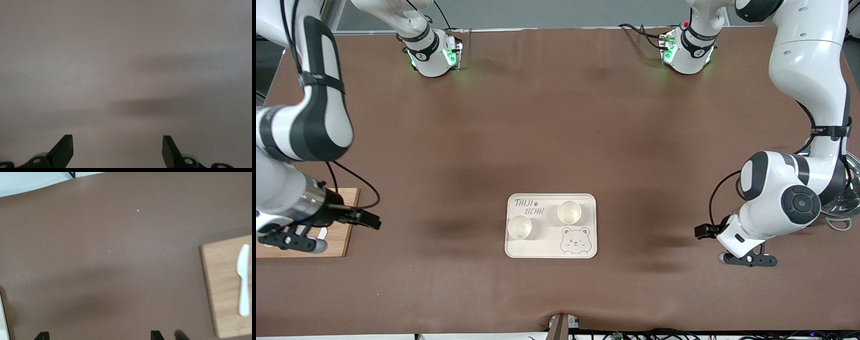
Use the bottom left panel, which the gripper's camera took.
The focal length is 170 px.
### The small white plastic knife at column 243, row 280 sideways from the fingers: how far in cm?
33.3 cm to the right

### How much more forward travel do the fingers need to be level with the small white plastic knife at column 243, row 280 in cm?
24.6 cm

